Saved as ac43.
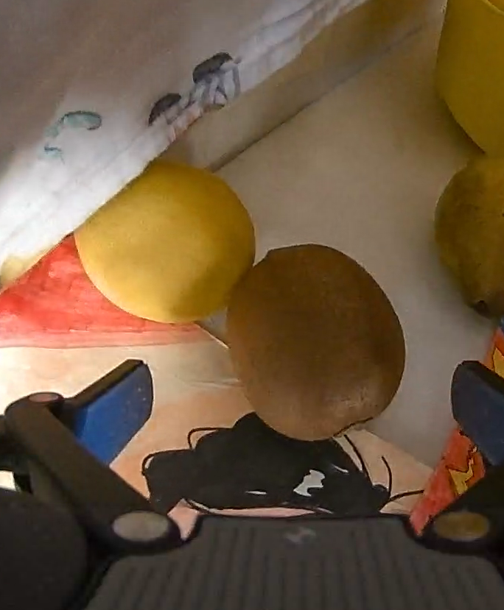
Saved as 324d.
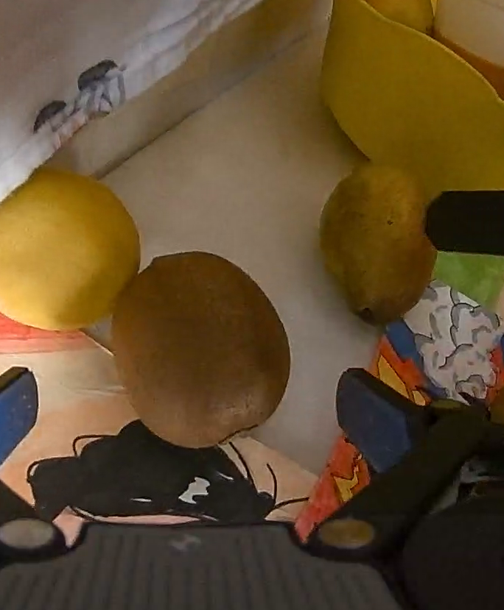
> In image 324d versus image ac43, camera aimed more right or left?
right
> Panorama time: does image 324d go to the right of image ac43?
yes
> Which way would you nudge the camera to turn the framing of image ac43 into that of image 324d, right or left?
right
